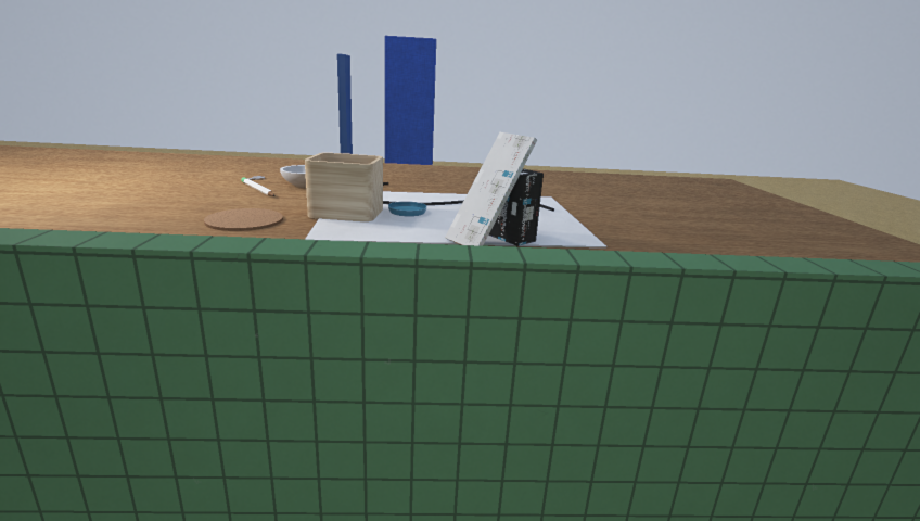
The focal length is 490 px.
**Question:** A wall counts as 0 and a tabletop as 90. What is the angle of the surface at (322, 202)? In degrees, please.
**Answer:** about 0°

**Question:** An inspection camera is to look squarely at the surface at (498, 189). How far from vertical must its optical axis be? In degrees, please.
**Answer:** about 57°

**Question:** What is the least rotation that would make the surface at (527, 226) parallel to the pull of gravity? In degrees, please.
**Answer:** about 0°

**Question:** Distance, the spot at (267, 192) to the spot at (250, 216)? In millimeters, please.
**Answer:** about 133 mm

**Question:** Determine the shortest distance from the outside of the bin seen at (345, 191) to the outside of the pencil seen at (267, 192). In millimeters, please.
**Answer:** about 89 mm

